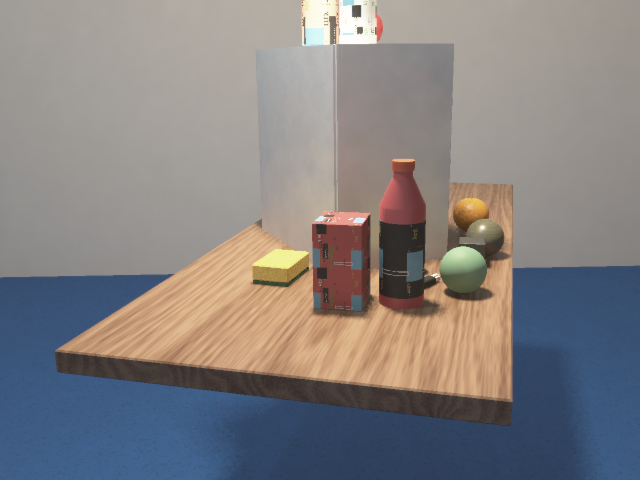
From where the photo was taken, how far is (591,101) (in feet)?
11.27

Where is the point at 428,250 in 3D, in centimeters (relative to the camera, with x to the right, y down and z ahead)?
(18.2, 1.8, 114.2)

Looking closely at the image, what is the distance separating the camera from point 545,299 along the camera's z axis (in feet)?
10.40

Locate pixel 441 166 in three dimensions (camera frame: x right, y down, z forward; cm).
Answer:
(19.8, -12.0, 111.5)

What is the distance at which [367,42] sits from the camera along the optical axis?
3.451 ft

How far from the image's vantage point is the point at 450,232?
132.8cm

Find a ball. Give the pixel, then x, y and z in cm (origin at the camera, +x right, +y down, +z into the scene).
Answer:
(463,269), at (19.9, 4.1, 94.7)

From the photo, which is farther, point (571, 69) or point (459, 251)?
point (571, 69)

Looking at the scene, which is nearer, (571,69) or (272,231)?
(272,231)

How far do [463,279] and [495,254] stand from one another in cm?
24.9

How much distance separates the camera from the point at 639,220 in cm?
359.6

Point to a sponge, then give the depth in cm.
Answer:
(280,268), 101.6 cm

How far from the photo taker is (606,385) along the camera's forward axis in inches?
91.82

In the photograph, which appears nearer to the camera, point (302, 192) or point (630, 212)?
point (302, 192)

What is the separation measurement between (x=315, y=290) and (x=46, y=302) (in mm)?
2651

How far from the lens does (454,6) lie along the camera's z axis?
3.31 meters

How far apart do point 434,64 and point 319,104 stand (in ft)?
0.63

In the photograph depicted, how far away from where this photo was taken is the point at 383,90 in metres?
1.04

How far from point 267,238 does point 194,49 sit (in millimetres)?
2301
